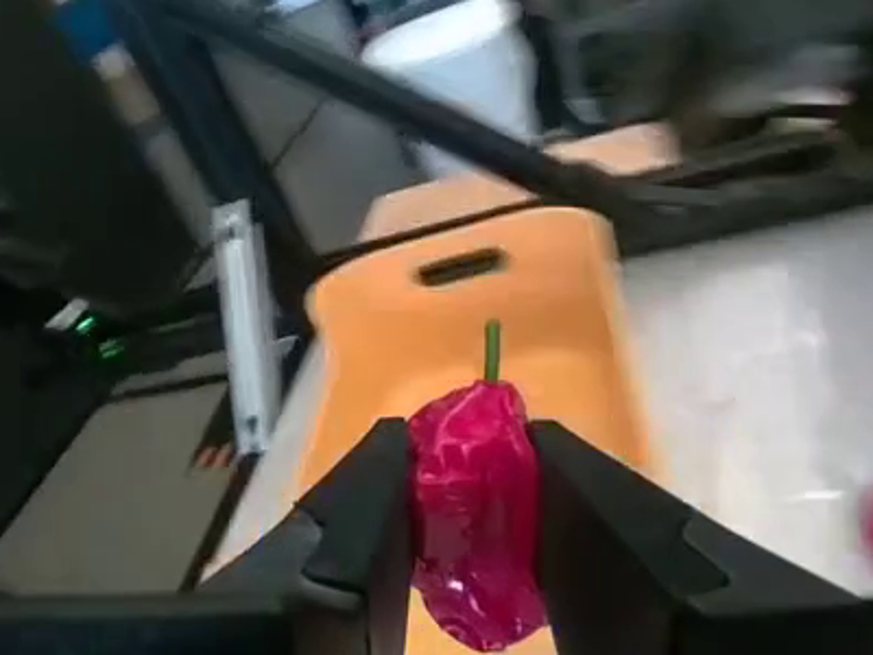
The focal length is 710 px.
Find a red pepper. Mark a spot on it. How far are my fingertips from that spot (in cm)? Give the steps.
Where the fingertips would meet: at (470, 442), depth ≈ 10.9 cm
Red pepper: at (474, 450), depth ≈ 9.6 cm
Forward = object depth − fingertip depth = 9.6 − 10.9 = -1.3 cm
Right of the fingertips ≈ -0.1 cm
Down from the fingertips ≈ -0.1 cm
Total distance = √(forward² + right² + down²) = √((-1.3)² + (-0.1)² + (-0.1)²) = 1.3 cm
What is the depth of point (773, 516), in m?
0.259
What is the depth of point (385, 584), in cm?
6.9
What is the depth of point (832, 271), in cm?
34.6
